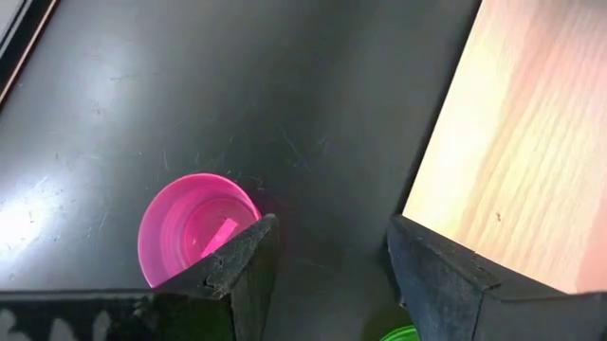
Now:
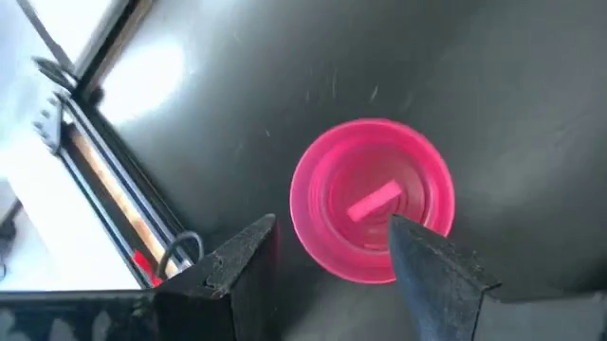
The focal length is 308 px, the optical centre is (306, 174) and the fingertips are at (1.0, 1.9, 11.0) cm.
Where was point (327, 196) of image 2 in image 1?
[181, 241]
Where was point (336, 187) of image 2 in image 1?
[188, 234]
